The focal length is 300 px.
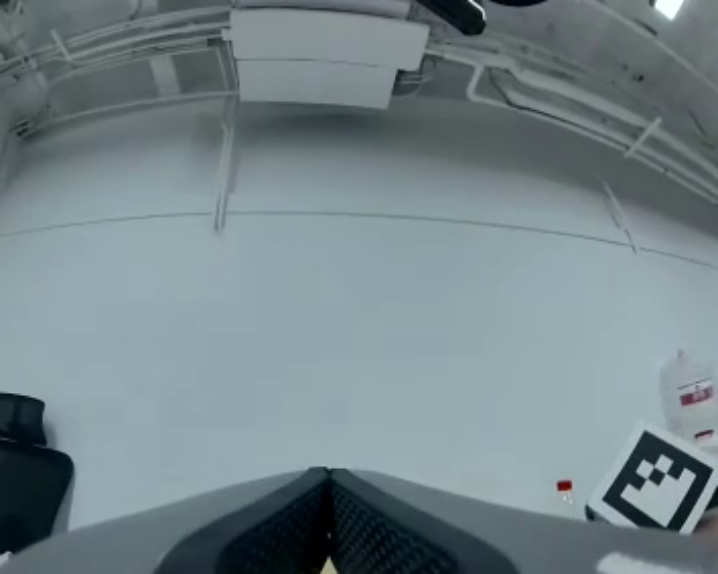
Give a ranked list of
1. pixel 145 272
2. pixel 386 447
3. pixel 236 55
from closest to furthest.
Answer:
pixel 386 447 → pixel 145 272 → pixel 236 55

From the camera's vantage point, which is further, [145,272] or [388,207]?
[388,207]

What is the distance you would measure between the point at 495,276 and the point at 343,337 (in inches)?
30.29

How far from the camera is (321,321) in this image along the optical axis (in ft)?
3.73

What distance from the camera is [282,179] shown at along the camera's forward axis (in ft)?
4.83

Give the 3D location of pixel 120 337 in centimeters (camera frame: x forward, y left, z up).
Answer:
(96.8, 92.4, -17.9)

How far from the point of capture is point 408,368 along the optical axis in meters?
1.10

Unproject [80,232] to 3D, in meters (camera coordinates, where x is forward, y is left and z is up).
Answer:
(1.160, 1.363, 0.316)

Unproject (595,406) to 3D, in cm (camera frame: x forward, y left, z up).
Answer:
(113.9, -106.7, -49.7)

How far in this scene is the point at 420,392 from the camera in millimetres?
1060

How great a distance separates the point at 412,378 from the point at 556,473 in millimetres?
708

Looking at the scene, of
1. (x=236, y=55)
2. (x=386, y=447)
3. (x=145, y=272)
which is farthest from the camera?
(x=236, y=55)

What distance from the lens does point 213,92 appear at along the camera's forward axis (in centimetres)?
158.7

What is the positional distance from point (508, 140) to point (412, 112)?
68.4cm

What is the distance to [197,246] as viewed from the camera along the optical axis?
1.22m

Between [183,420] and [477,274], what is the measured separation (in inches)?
52.51

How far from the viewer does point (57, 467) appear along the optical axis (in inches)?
25.86

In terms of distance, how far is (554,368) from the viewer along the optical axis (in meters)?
1.20

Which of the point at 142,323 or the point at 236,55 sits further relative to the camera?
the point at 236,55

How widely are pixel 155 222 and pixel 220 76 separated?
1.15m

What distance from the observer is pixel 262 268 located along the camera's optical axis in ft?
3.97

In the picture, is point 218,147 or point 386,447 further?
point 218,147

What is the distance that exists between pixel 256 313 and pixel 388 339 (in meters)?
0.51
